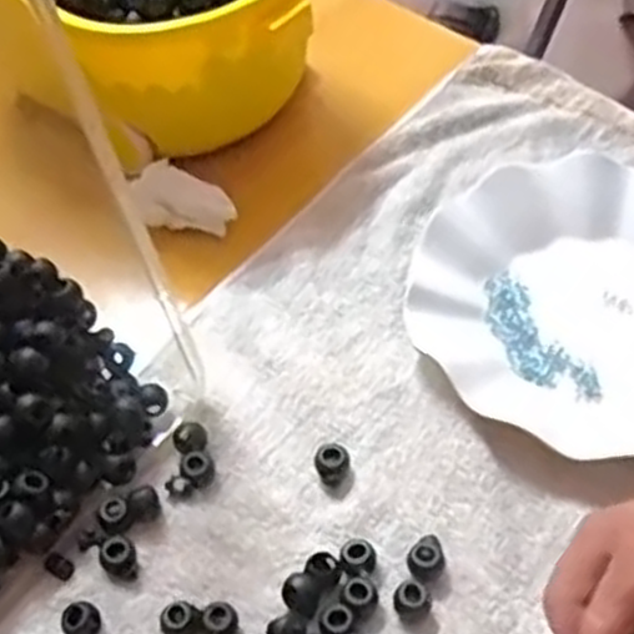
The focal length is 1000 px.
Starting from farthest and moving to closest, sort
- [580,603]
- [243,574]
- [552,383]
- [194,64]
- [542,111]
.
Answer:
1. [542,111]
2. [194,64]
3. [552,383]
4. [243,574]
5. [580,603]

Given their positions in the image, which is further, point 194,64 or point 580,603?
point 194,64

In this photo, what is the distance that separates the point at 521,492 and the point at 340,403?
0.306 feet

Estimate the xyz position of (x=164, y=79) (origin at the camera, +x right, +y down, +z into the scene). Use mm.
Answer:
(-79, -123, 521)

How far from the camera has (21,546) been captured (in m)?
0.413

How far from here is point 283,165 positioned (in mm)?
612

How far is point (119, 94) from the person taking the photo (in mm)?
529

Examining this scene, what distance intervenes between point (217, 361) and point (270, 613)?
13.3cm

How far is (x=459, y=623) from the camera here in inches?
15.78

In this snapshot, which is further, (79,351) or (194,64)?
(194,64)

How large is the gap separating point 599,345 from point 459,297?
2.76 inches

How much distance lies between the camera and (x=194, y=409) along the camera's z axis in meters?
0.463

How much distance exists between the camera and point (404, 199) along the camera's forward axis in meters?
0.549

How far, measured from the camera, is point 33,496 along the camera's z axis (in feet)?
1.359

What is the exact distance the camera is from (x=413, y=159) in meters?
0.572

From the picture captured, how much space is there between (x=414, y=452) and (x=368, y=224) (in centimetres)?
15.0

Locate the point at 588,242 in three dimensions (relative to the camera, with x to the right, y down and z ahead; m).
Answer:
(0.140, -0.038, 0.519)

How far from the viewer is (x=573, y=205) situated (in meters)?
0.527

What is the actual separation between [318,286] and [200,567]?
0.161m

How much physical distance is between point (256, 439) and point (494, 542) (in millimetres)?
118

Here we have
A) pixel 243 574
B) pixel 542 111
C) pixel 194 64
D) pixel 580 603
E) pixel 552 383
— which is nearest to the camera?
pixel 580 603

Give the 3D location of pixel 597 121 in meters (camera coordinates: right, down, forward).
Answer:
(0.162, -0.113, 0.586)

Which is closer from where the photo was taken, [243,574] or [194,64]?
[243,574]
